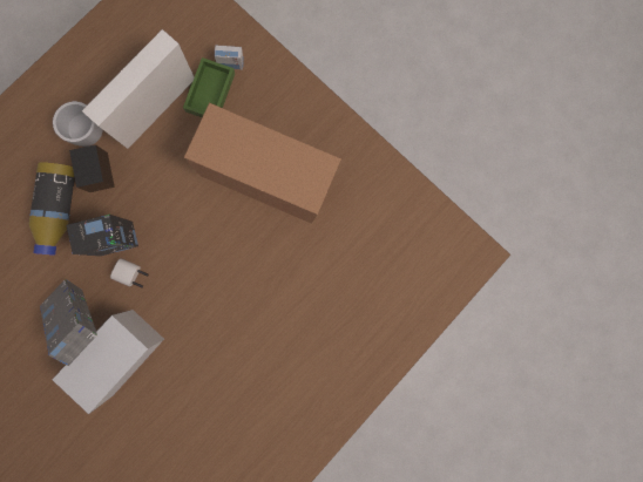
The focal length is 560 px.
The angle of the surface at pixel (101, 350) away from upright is 90 degrees.
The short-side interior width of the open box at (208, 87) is 4cm.
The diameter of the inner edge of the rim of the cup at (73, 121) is 5cm.
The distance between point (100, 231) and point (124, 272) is 11cm.
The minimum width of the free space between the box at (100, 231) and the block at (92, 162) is 6cm.
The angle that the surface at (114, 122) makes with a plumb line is 0 degrees.
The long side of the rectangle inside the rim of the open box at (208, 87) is 8cm.
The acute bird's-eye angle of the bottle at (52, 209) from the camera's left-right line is 85 degrees.
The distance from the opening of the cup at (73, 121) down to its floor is 4cm.
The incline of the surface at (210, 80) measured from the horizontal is 0 degrees.
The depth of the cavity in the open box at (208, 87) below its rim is 2cm.
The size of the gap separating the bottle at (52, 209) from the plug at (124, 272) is 9cm.
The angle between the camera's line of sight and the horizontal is 85 degrees.
